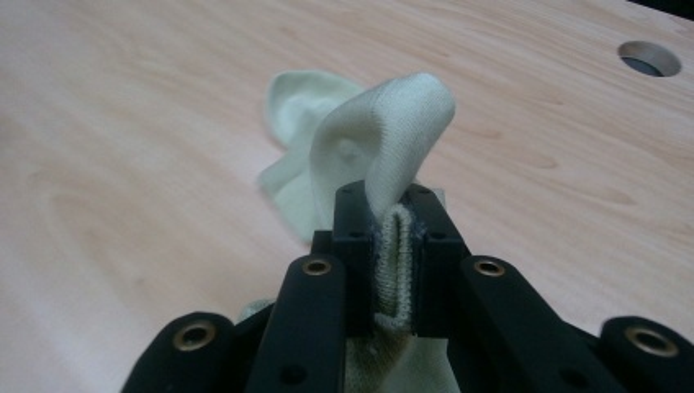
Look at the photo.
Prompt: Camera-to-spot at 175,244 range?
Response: 21.0 cm

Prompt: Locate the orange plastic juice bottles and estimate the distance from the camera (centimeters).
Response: not in this picture

